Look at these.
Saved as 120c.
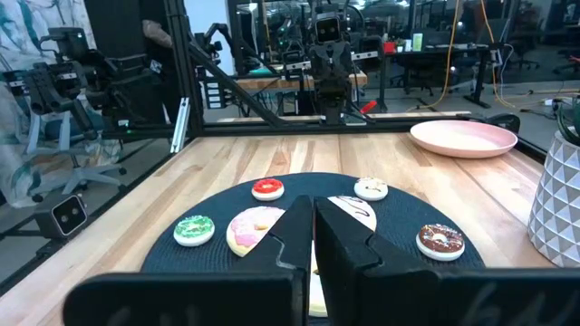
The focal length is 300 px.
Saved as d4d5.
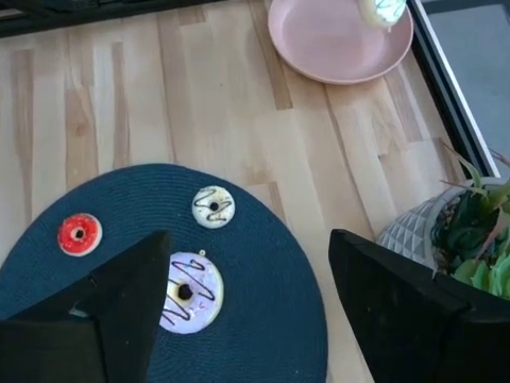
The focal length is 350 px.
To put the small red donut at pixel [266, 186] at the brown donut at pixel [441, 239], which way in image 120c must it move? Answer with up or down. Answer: down
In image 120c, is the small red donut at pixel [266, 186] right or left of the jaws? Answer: left
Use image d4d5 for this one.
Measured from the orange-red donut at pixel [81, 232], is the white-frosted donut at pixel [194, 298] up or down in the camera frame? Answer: down
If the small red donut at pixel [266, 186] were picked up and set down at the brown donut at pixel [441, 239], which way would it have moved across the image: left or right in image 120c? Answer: right
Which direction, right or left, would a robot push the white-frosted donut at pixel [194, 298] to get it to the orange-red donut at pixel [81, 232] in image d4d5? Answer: left
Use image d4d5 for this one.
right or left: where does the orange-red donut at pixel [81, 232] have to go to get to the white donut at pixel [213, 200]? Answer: right
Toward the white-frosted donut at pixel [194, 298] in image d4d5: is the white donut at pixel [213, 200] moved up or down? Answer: down
